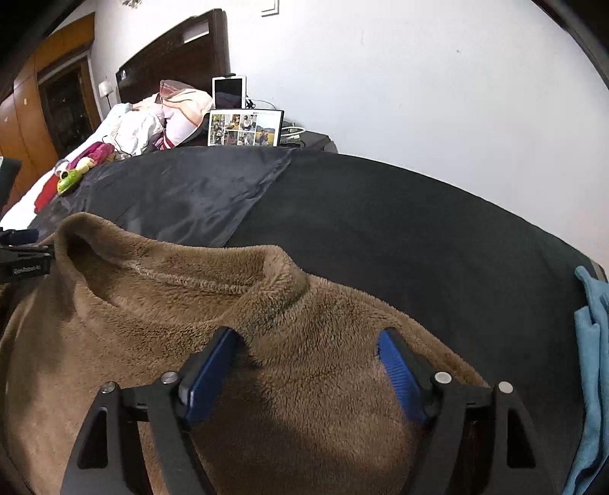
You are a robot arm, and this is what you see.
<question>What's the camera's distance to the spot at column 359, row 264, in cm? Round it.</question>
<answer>15 centimeters.</answer>
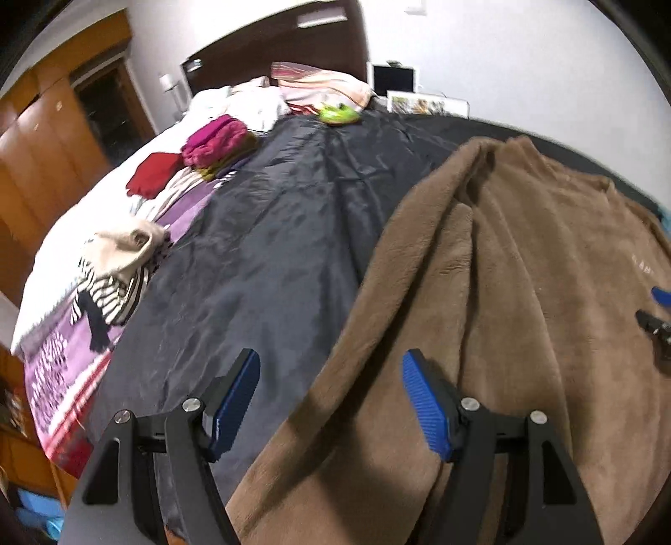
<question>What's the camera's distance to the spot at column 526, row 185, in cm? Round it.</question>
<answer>23 centimeters.</answer>
